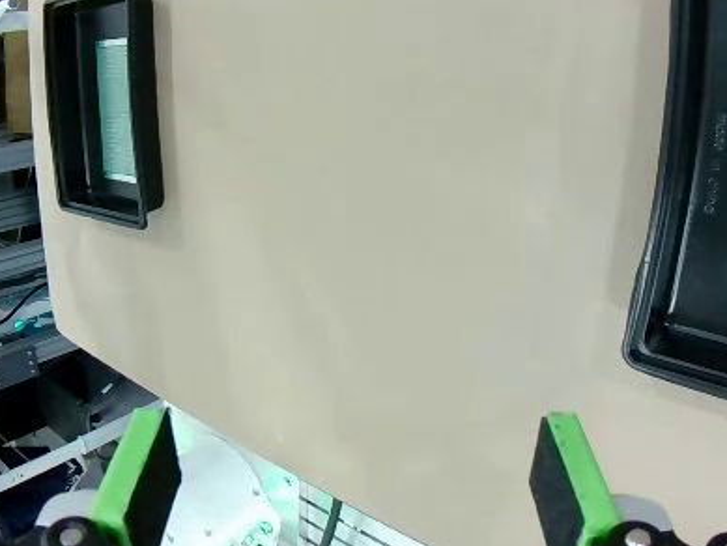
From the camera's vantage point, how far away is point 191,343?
53.6 centimetres

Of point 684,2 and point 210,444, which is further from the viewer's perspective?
point 210,444

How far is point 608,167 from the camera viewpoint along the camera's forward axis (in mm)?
295

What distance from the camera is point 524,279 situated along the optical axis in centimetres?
33.9

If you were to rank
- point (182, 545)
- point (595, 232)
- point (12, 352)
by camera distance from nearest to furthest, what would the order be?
point (595, 232), point (182, 545), point (12, 352)

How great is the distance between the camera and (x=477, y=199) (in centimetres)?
34.3

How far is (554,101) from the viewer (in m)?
0.302

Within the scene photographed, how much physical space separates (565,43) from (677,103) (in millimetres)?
73

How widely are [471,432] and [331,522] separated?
0.312 m

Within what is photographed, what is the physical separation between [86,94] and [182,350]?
239 millimetres

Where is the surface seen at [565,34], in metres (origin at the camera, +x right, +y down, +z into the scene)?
(0.095, -0.110, 0.289)

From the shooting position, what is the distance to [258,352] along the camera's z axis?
484 millimetres

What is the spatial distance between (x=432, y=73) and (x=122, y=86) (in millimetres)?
291

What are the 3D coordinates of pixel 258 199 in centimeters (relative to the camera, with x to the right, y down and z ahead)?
(-7.0, -4.9, 44.2)

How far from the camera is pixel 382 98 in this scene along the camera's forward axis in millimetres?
361

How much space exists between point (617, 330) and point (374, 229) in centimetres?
15.1

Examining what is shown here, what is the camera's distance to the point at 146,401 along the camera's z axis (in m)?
2.246

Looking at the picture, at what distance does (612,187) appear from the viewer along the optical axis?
29.7 cm

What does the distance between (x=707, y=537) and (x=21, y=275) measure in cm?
168.6

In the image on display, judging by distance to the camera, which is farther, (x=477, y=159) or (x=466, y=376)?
(x=466, y=376)

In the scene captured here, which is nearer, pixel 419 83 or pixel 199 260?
pixel 419 83

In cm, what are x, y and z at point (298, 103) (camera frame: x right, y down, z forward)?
(-4.0, -10.3, 39.9)

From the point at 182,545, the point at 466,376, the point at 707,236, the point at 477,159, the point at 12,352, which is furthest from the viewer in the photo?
the point at 12,352
